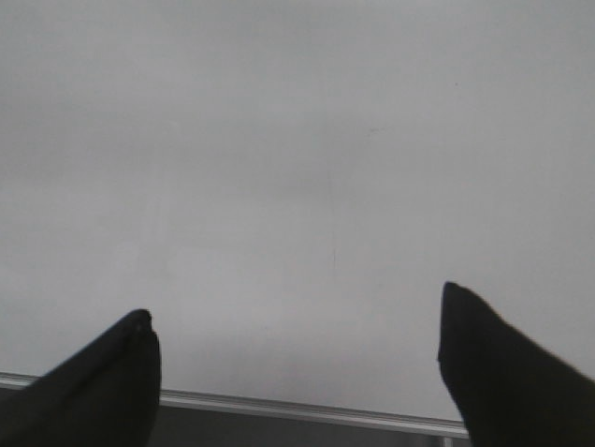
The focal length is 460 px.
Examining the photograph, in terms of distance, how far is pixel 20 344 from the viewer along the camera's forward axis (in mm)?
401

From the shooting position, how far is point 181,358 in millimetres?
392

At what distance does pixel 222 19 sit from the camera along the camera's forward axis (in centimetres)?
28.0

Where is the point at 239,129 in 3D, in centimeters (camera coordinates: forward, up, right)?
(30.2, 6.2, -3.8)

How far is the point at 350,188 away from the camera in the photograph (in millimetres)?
313

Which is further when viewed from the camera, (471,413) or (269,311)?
(269,311)

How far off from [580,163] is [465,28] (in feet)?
0.371

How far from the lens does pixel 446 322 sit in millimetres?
112

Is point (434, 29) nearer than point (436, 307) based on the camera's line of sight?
Yes

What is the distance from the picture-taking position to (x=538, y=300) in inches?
13.37

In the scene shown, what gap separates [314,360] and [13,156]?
27.2cm

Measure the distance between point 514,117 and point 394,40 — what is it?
89mm

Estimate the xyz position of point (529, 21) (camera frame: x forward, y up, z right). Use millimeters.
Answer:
(272, 119, 137)

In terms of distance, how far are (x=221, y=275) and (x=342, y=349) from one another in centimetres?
11.4

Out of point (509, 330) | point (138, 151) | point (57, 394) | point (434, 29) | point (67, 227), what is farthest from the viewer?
point (67, 227)

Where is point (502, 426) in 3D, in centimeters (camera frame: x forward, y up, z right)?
(8.8, -3.8, 3.8)

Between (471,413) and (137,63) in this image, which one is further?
(137,63)

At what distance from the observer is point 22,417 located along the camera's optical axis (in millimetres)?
70

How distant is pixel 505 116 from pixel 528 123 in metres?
0.014

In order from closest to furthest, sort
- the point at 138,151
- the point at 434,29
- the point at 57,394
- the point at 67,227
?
the point at 57,394, the point at 434,29, the point at 138,151, the point at 67,227

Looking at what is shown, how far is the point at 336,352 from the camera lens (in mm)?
376

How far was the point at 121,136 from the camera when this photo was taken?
0.311 meters

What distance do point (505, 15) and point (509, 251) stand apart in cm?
15.3
